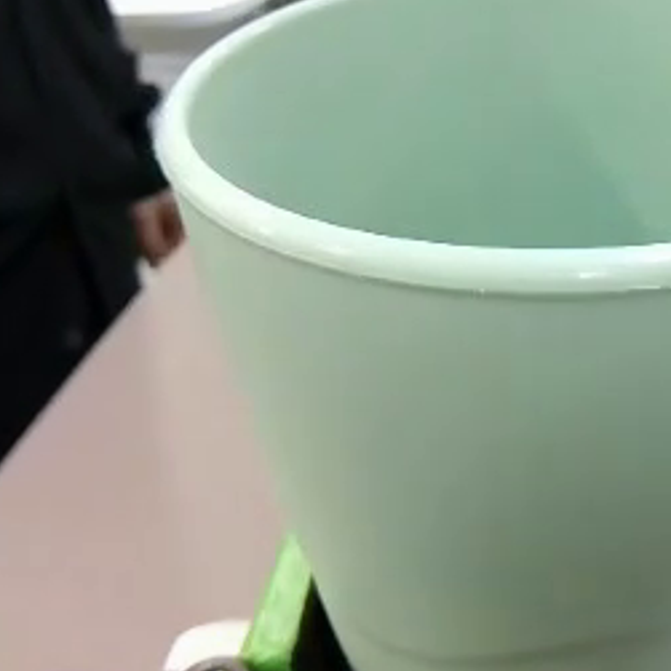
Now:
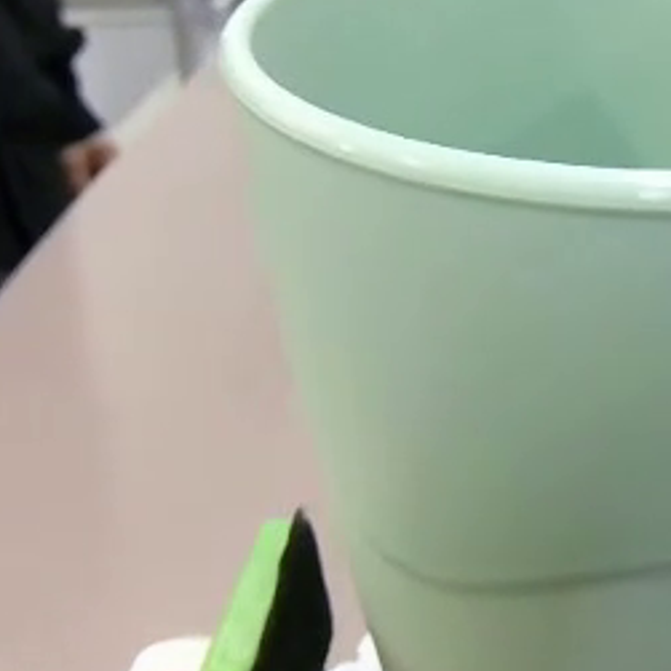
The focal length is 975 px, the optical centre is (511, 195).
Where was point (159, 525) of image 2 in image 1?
[226, 624]
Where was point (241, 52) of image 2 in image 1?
moved
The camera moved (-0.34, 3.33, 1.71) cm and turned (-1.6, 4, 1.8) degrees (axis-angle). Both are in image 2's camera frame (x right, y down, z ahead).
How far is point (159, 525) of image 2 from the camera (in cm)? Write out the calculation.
Same point in image 1: (226, 624)
Lens distortion: too large to triangulate
Depth by eye ≈ 24.1 cm
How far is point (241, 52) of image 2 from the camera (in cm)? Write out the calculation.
Same point in image 1: it moved, so can't triangulate
Depth by eye ≈ 8.7 cm
